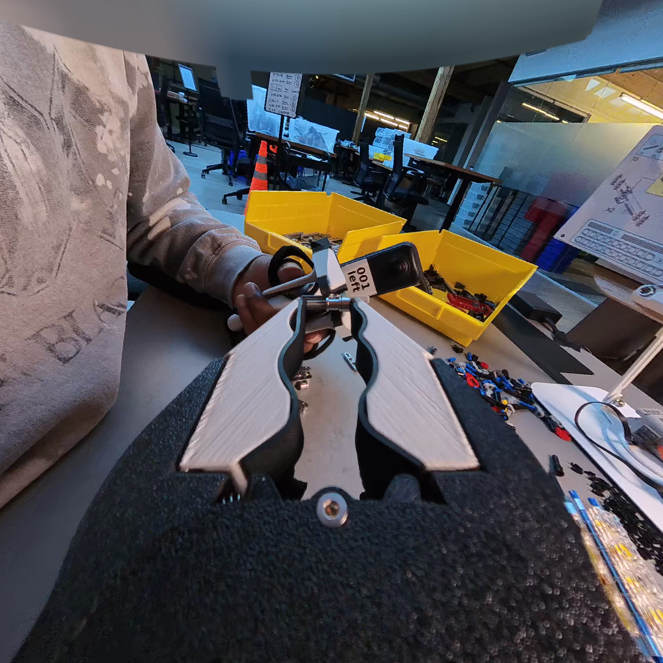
Estimate how far from the lens the surface at [232, 458] is.
[A] 0.43 metres
[B] 0.23 metres
[C] 0.06 metres
[D] 0.12 metres
[C] 0.06 metres
Which one is closer up, the surface at [452, 472] or the surface at [320, 463]?
[A] the surface at [452, 472]
[B] the surface at [320, 463]
[A] the surface at [452, 472]
Estimate how far from the lens the surface at [629, 43] is.
[A] 3.22 metres
[B] 7.14 metres
[C] 4.79 metres
[A] 3.22 metres
Please report the distance between the lens and the surface at [201, 157].
[A] 2.63 metres
[B] 4.39 metres
[C] 0.95 metres
[D] 1.58 metres
[B] 4.39 metres
Tell me how far into the scene the surface at [642, 348] sits, measured from the camera.
[A] 1.98 metres
[B] 1.39 metres
[A] 1.98 metres
How far from the camera would you say the surface at [567, 129] is?
[A] 6.05 metres
[B] 2.53 metres
[C] 1.63 metres
[D] 3.91 metres
[D] 3.91 metres
